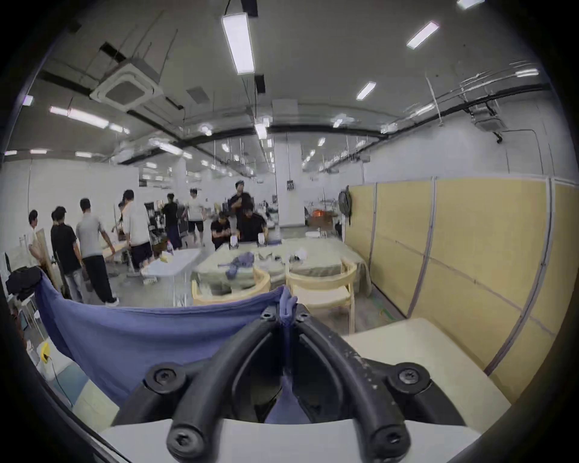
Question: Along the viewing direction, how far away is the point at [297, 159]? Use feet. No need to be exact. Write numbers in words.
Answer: twenty feet

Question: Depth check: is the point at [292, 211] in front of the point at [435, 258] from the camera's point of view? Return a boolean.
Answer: false

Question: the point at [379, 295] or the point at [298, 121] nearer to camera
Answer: the point at [379, 295]

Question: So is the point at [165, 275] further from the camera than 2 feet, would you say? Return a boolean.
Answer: true

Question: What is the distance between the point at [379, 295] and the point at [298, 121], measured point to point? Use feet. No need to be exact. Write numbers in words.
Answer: twenty-one feet

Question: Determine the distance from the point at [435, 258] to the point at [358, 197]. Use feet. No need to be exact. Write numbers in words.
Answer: five feet

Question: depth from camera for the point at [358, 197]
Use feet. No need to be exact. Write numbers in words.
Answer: eight feet

